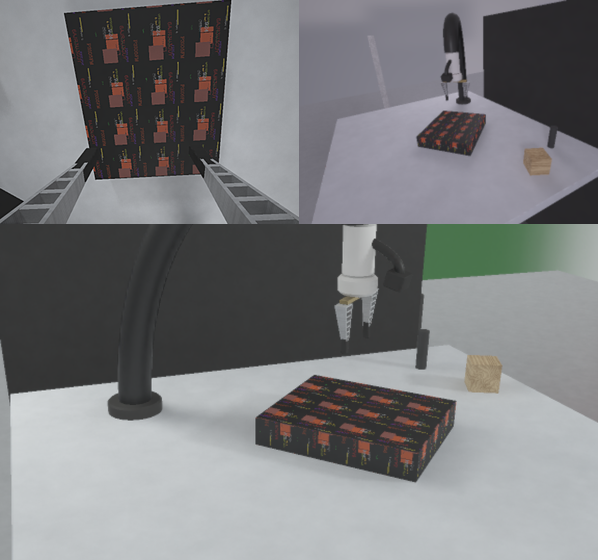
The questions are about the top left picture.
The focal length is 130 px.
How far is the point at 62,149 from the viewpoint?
263 millimetres

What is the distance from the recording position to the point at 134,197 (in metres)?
0.298

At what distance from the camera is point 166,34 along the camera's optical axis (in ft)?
0.564

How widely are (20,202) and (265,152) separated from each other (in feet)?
2.201

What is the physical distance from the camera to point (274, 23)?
8.41 inches

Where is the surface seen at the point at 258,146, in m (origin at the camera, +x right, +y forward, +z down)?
(0.215, 0.271, 0.068)

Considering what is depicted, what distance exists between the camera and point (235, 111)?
0.250 m

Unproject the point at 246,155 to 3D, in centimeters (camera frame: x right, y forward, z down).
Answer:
(19.3, 27.6, 8.7)

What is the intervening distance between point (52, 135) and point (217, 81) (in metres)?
0.307

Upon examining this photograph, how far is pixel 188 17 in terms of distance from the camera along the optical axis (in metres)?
0.167

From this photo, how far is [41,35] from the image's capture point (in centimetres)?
20.8

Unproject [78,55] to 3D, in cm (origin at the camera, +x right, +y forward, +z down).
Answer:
(-9.7, 17.5, -7.8)

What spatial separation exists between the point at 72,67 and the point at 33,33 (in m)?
0.077

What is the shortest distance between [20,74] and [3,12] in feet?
0.313

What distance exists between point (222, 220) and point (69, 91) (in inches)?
17.16

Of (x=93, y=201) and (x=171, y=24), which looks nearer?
(x=171, y=24)

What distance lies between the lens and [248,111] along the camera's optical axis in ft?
0.824

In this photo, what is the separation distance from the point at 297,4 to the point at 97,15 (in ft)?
0.983

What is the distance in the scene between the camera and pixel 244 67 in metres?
0.230
